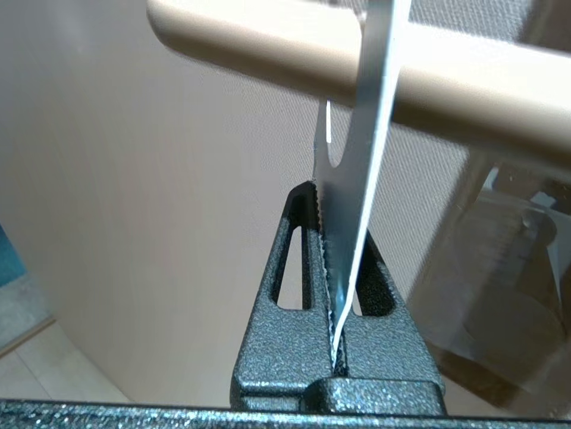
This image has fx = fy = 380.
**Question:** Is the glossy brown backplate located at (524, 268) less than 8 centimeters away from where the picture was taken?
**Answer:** No.

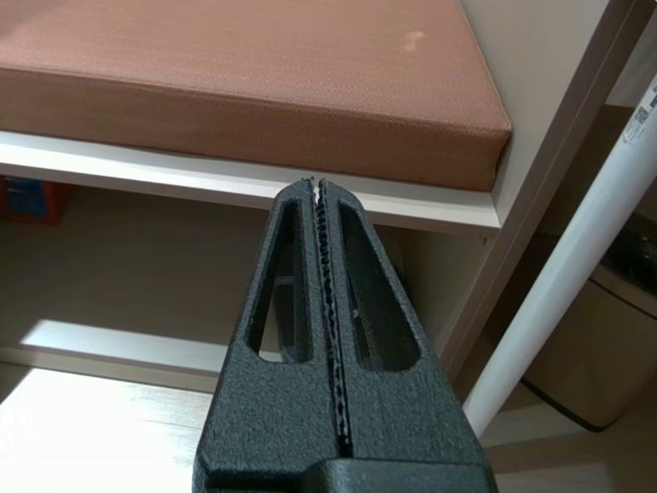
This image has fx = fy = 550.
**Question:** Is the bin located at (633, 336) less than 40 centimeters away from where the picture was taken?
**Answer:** No.

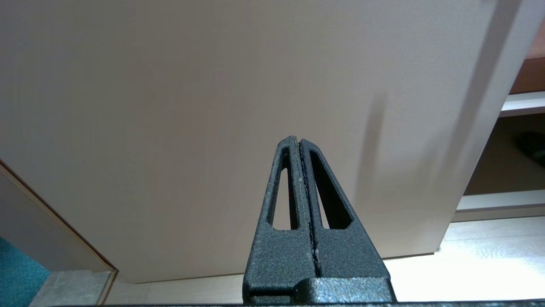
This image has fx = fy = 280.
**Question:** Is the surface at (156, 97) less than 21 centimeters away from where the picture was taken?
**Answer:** No.

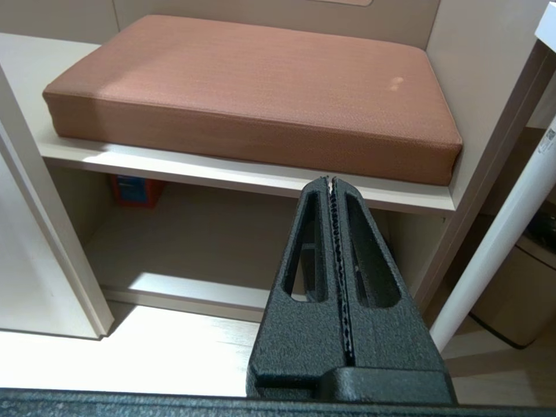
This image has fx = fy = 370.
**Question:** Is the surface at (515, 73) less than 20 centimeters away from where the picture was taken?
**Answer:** No.

